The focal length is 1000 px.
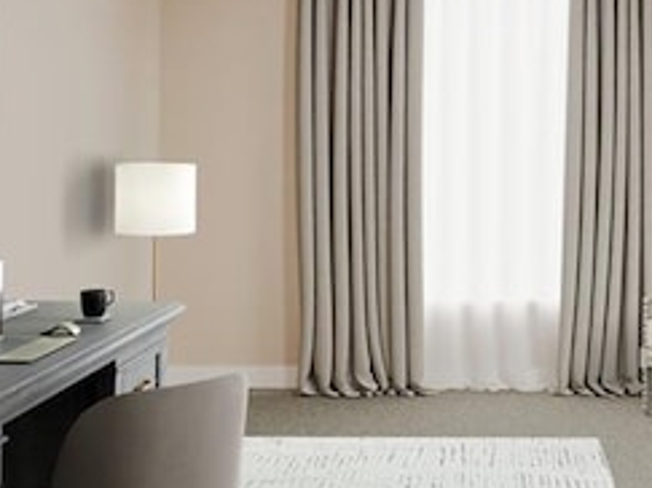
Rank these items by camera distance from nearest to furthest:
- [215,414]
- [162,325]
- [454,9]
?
[215,414]
[162,325]
[454,9]

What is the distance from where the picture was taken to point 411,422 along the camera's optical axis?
4.73 m

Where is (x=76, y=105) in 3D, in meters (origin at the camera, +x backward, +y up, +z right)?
(-4.33, 0.58, -1.00)

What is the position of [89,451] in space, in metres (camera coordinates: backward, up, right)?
(-2.49, -0.46, -0.52)

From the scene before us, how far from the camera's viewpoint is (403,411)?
490cm

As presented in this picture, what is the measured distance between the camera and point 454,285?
17.1 ft

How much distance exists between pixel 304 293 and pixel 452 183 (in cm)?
92

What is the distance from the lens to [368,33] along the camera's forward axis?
4.99 meters

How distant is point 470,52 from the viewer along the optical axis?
5.02 metres

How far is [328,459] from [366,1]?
7.24ft

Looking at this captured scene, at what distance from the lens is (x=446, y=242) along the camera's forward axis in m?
5.17

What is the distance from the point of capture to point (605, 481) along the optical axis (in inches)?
149

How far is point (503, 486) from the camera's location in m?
3.81

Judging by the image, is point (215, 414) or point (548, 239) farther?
point (548, 239)

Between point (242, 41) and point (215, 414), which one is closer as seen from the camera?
point (215, 414)

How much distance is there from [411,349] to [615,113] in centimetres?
157

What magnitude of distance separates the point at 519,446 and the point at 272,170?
1915 millimetres

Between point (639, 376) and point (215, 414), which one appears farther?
point (639, 376)

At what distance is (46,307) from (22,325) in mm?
380

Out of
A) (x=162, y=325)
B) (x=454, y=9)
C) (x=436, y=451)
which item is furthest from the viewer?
(x=454, y=9)

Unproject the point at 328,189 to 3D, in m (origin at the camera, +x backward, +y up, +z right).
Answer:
(-5.12, 0.28, 0.02)

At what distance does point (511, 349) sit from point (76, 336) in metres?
2.74

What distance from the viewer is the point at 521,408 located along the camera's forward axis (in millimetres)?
4843
